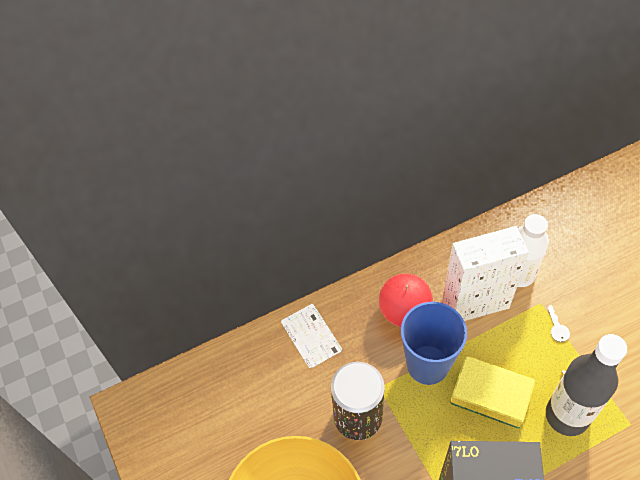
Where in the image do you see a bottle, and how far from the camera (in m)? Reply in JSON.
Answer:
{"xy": [586, 387], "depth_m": 0.967}

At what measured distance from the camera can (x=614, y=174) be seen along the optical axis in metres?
1.30

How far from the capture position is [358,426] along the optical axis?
1050 mm

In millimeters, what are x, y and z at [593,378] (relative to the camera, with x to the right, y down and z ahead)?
(315, 160, 954)

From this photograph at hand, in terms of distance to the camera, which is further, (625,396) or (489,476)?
(625,396)

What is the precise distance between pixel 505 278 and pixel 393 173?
1.849 feet

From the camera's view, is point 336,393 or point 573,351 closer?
point 336,393

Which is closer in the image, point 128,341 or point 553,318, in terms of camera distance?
point 553,318

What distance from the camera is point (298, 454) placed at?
1074 mm

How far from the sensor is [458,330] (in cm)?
108.1

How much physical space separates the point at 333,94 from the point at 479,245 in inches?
16.18

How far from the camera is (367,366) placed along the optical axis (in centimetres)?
102.9

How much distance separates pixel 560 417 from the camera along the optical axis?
41.74 inches

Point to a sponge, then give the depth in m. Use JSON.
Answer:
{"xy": [493, 392], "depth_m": 1.098}

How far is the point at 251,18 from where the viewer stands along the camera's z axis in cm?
112.1

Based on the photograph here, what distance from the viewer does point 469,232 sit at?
126.0cm

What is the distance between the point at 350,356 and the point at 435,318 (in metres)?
0.14

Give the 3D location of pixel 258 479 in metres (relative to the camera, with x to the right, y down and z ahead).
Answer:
(-0.079, 0.309, 1.068)

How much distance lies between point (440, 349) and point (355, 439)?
0.17 m
